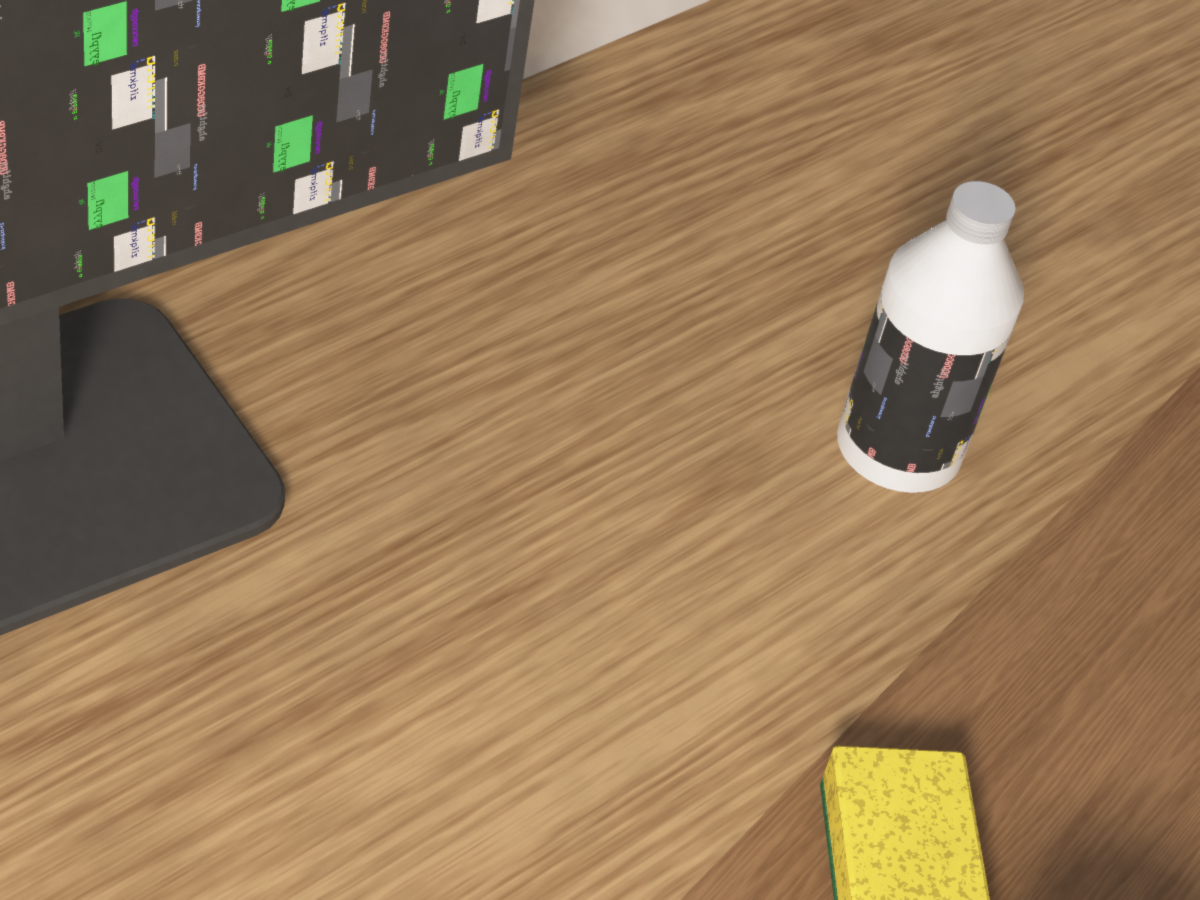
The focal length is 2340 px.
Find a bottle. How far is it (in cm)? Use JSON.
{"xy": [934, 346], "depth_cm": 113.0}
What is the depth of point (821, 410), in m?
1.237
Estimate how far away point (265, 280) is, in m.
1.244
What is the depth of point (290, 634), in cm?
108.9
